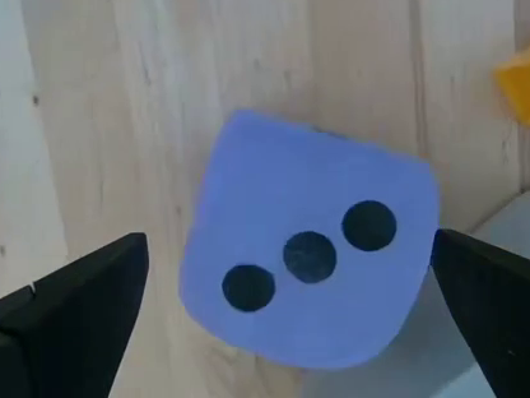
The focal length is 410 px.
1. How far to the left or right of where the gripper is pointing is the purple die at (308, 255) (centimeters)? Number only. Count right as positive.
+0.9
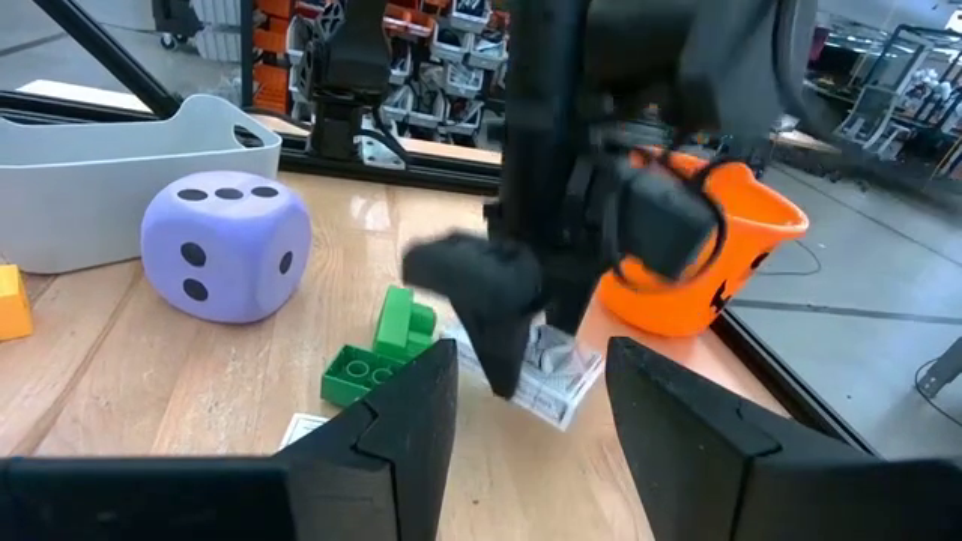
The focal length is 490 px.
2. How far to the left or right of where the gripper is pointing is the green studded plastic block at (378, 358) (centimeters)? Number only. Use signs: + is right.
-7.5
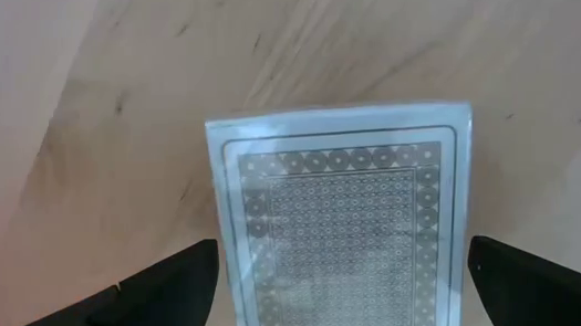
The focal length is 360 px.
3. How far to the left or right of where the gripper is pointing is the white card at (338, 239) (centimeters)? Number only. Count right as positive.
-0.2
